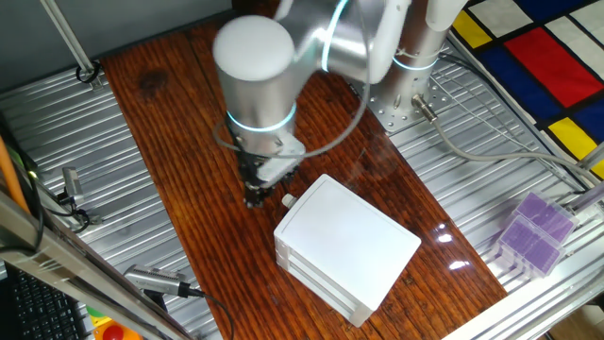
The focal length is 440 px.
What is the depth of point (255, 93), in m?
0.523
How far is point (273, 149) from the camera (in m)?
0.654
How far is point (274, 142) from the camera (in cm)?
63.5
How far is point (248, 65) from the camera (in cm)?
48.0
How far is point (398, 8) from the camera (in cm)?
55.6
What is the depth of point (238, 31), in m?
0.476
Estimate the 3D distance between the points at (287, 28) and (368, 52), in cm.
12.6
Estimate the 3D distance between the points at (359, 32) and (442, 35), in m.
0.518
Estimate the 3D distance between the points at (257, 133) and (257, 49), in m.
0.169
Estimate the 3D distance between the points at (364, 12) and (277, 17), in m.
0.131
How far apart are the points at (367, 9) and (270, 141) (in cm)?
22.1
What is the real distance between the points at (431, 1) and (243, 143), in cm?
51.9
